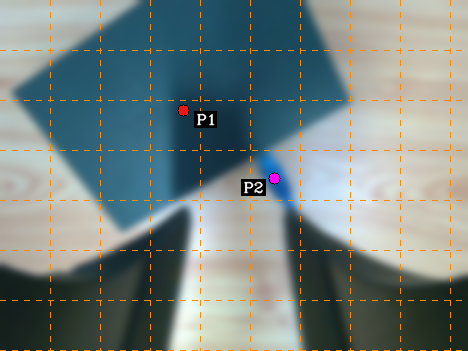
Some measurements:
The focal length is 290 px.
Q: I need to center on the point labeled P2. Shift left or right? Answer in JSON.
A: {"value": "right"}
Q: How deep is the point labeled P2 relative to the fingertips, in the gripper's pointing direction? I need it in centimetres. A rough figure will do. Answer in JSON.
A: {"value_cm": 4}
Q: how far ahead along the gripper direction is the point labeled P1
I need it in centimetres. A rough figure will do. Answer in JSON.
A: {"value_cm": 5}
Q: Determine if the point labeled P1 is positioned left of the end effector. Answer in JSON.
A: {"value": true}
